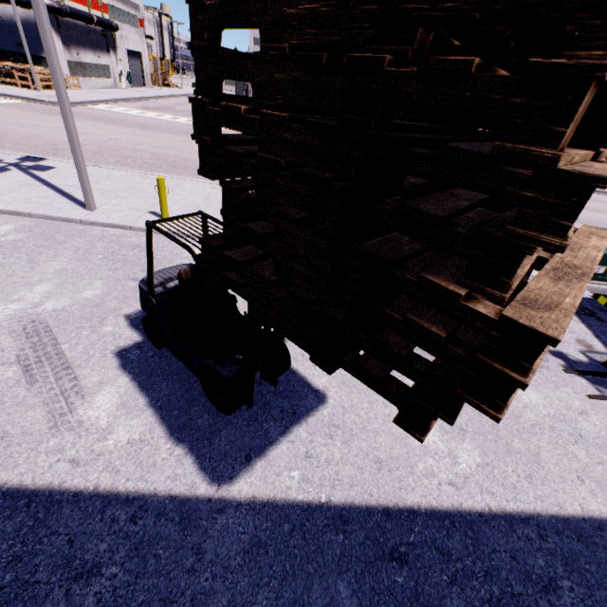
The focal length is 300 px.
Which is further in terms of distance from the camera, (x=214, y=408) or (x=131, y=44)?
(x=131, y=44)

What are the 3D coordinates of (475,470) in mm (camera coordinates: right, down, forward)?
(2375, 2310, 4188)

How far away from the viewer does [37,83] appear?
88.0 ft

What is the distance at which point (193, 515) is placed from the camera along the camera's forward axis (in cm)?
330

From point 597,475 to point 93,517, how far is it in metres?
6.58

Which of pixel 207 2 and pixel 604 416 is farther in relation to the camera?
pixel 604 416

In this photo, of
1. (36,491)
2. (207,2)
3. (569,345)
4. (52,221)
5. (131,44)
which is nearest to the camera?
(207,2)

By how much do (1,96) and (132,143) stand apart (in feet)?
53.6

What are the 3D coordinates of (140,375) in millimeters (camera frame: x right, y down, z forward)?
(-2495, 1099, 4656)

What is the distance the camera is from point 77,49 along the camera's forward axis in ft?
110

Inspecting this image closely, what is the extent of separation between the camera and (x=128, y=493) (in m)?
3.37

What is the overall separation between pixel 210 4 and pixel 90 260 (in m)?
7.07

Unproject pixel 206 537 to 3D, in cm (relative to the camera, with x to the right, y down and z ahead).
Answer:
(-101, 243, 316)

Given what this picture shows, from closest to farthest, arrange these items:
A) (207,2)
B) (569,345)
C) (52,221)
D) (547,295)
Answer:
1. (547,295)
2. (207,2)
3. (569,345)
4. (52,221)

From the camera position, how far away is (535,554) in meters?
3.47

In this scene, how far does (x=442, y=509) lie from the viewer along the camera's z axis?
3.71m

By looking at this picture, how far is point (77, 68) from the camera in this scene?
34125mm

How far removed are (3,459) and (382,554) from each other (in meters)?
4.38

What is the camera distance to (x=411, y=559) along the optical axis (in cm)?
326

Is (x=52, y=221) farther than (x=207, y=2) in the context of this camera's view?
Yes

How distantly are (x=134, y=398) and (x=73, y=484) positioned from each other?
1158 millimetres

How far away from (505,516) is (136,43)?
64719 millimetres

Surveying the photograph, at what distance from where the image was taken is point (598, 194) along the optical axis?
90.9 ft
